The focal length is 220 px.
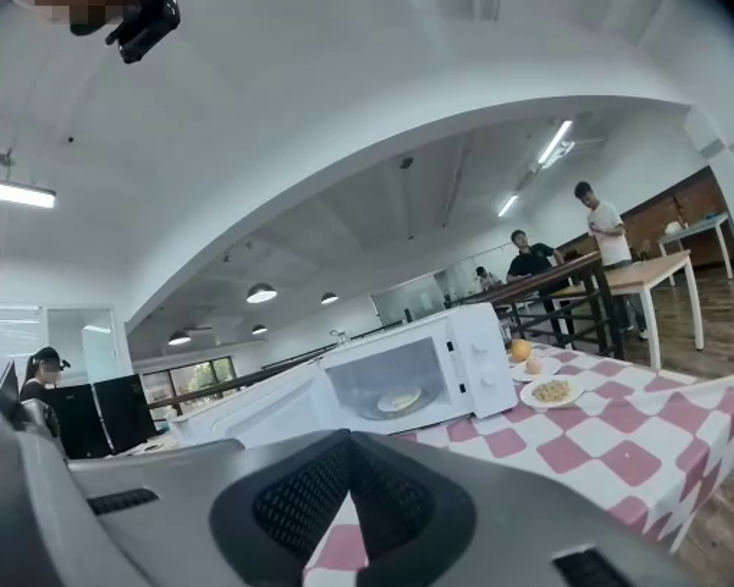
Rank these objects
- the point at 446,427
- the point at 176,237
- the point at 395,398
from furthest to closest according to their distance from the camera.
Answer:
the point at 176,237 > the point at 395,398 > the point at 446,427

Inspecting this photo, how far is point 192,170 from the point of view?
1514 mm

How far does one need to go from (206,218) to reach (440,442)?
219.6 cm

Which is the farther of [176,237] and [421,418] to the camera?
[176,237]

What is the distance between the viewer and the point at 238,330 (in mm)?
4373

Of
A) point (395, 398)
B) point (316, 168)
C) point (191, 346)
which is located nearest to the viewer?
point (395, 398)

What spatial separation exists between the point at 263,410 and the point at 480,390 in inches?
16.71

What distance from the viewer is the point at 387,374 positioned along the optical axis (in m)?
0.56

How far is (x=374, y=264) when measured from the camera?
4429 mm

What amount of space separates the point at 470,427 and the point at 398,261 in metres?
4.10

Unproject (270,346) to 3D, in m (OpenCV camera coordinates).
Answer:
(-2.125, 1.155, 4.414)

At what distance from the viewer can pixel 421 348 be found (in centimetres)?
53.5

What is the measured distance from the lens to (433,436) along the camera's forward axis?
41.7 centimetres

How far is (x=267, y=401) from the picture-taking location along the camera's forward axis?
30.8cm

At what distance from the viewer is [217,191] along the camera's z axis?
1571mm

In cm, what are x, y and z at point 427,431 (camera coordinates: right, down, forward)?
(14.7, 31.8, 44.2)

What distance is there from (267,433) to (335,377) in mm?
258

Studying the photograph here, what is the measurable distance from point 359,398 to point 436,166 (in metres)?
3.16

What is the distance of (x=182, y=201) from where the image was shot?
161.4 cm

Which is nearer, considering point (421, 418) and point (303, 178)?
point (421, 418)

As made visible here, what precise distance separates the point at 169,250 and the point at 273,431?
2.38 metres

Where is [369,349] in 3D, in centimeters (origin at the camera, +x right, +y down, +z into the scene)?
(0.8, 13.1, 49.6)

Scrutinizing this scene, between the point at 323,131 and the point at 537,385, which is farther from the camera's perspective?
the point at 323,131
